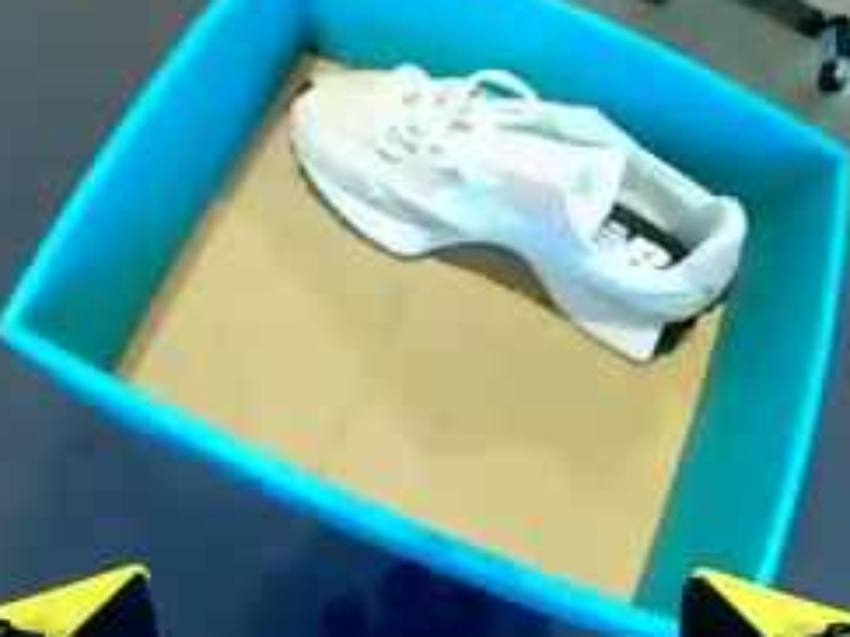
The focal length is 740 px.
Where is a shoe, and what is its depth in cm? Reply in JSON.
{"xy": [515, 190], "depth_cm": 38.4}
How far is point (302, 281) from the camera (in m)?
0.463
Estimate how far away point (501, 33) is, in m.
0.430
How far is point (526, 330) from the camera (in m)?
0.471
